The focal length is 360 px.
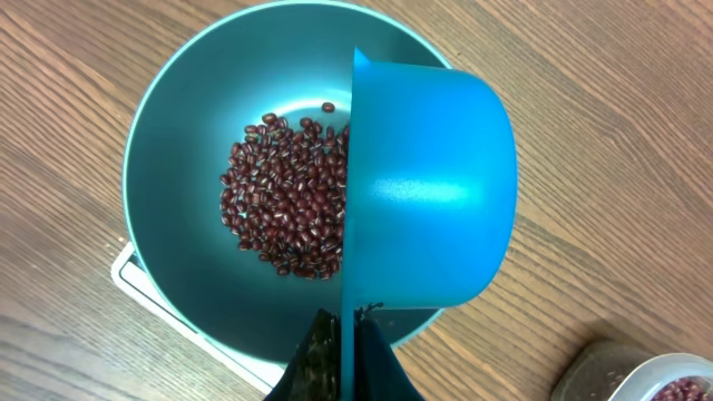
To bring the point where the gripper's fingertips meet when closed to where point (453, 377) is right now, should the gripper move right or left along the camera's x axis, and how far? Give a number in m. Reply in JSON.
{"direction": "right", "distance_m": 0.079}

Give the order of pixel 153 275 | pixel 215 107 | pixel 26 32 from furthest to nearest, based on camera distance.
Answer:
pixel 26 32, pixel 215 107, pixel 153 275

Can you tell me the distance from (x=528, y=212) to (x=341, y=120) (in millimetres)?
164

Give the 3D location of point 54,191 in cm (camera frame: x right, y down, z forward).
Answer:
(-20.9, -0.5, 25.0)

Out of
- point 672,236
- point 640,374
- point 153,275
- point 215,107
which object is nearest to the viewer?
point 153,275

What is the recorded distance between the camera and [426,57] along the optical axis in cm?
16.6

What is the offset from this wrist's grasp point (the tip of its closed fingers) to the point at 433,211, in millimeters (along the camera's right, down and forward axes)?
(22, -31, 4)

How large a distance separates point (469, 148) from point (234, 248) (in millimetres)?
161

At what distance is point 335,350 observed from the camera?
7.1cm

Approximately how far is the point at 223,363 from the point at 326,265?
122 mm

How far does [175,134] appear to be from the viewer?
18.0cm

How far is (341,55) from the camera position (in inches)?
7.68

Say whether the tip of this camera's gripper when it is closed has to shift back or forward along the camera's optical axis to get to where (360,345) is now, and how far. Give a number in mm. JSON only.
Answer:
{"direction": "back", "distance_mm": 21}

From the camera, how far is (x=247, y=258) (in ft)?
0.71

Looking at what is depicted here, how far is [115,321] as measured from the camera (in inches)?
10.19

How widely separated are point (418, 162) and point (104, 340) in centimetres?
27.9

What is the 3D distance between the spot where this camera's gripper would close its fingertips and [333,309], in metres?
0.12

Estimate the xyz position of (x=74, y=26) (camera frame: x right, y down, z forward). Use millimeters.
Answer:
(-191, -118, 244)

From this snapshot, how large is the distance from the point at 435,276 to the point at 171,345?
0.24m

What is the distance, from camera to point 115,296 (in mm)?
258

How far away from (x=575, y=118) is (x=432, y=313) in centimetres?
20.7

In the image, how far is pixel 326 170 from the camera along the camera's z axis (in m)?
0.22

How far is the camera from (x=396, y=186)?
0.321 ft

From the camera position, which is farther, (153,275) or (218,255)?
(218,255)

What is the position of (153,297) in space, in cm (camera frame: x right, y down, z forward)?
(-13.7, 6.8, 24.5)

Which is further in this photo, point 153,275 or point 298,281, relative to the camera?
point 298,281

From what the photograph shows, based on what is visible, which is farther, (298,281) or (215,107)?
(298,281)
